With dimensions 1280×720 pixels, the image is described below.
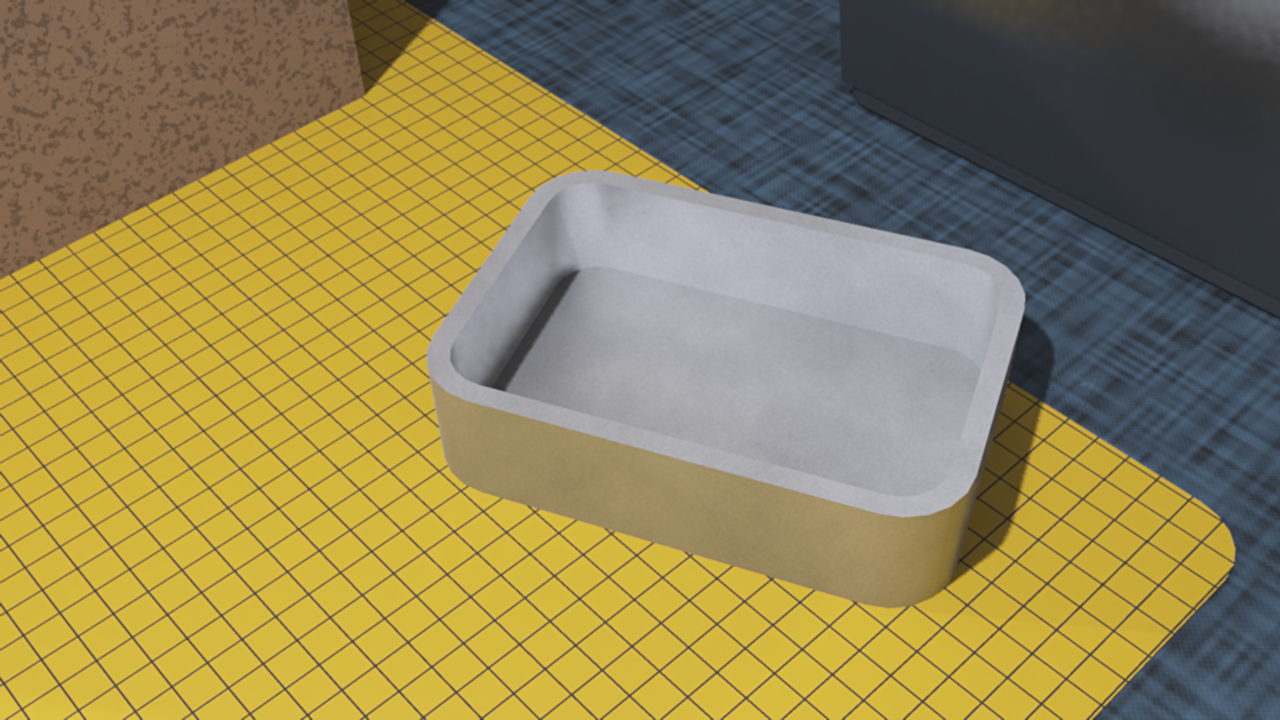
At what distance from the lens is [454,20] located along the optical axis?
0.523 m

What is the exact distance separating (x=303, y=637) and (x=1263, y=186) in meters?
0.270

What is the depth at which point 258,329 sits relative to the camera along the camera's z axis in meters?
0.406

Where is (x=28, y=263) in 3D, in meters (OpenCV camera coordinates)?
(-0.185, -0.029, 0.428)

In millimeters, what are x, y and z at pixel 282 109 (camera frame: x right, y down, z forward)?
(-118, -83, 466)

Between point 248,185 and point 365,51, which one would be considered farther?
point 365,51

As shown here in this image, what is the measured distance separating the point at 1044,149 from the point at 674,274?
0.118m

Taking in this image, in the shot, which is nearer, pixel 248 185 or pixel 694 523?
pixel 694 523

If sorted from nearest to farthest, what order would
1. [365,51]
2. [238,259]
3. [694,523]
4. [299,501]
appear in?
[694,523] → [299,501] → [238,259] → [365,51]

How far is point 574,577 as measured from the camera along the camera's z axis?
34.1 centimetres

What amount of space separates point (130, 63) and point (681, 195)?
170 mm

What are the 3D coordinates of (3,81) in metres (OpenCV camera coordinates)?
(-0.177, -0.077, 0.393)

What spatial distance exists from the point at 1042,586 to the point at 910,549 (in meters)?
0.041

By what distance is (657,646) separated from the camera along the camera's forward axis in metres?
0.327

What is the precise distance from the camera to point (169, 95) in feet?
1.421

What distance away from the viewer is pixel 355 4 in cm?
53.1

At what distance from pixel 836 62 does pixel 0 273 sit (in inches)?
11.08

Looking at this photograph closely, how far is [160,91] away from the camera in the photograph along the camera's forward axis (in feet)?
1.411

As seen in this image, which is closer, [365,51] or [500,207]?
[500,207]

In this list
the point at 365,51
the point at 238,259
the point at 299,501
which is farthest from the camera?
the point at 365,51

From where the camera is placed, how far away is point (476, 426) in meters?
0.342

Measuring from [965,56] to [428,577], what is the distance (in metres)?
0.221

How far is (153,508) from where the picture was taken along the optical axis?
0.360 metres
